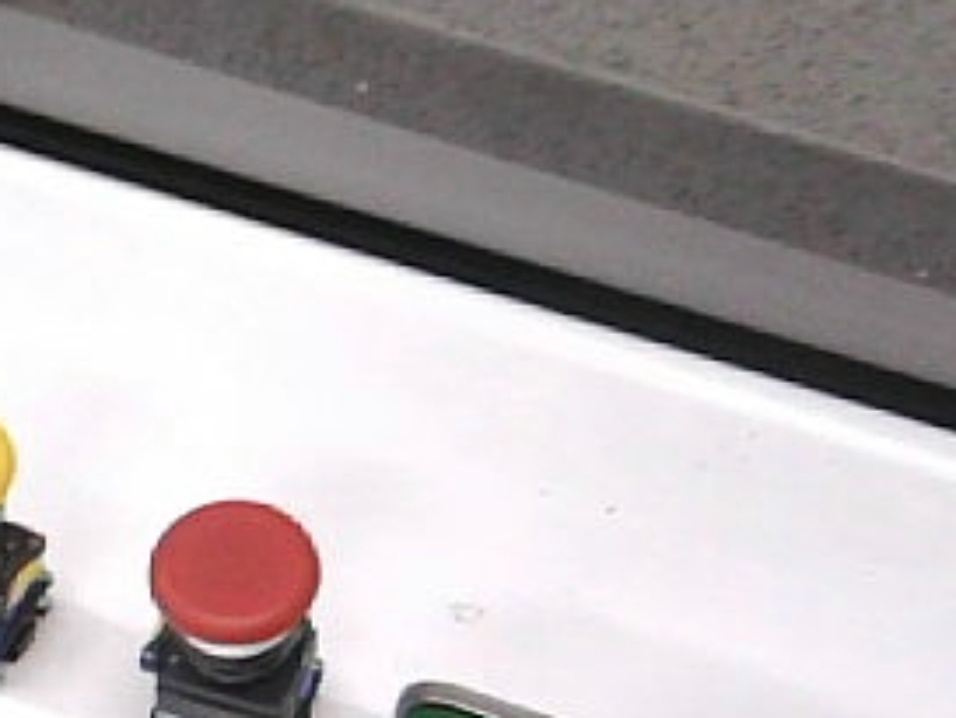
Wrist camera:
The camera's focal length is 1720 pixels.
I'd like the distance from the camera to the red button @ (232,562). Around 387mm.
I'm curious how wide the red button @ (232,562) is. Around 37mm.
